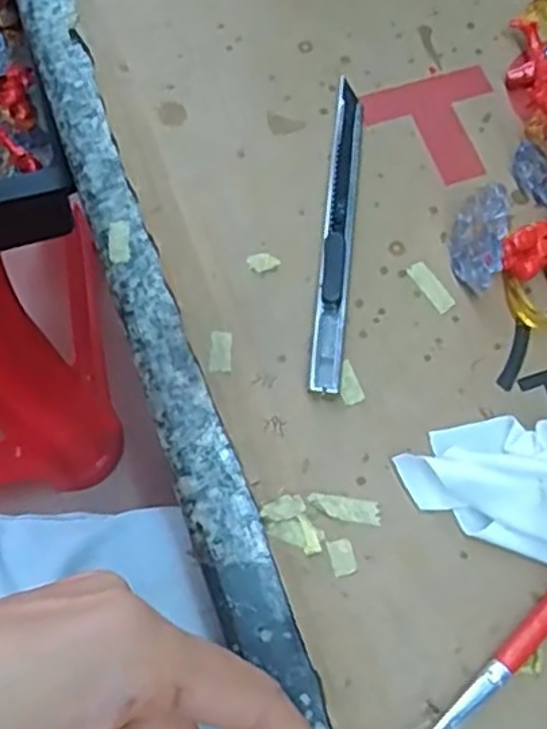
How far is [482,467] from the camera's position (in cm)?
24.3

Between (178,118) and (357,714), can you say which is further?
(178,118)

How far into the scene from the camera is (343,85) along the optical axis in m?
0.313

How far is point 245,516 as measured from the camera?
0.861 ft

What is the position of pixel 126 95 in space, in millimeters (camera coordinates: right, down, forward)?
(-60, -110, 312)

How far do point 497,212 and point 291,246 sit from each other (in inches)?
2.93

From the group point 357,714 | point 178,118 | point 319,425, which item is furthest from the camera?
point 178,118

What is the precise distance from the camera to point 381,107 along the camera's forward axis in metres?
0.312

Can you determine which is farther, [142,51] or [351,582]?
[142,51]

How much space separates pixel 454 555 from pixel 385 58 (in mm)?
203

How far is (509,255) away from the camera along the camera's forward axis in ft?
0.911

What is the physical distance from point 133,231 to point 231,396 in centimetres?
7.9

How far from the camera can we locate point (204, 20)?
32.2 centimetres

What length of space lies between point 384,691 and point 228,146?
0.671 ft

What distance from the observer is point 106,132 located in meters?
0.312

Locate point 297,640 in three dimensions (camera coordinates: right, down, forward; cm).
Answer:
(0.8, 9.0, 25.0)

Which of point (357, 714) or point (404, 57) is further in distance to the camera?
point (404, 57)

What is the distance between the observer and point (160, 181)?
0.968 feet

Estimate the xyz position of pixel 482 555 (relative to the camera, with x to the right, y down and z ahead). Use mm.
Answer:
(69, 63, 254)

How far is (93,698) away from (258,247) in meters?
0.173

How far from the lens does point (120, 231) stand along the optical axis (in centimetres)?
29.7

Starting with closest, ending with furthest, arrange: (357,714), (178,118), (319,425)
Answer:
(357,714), (319,425), (178,118)
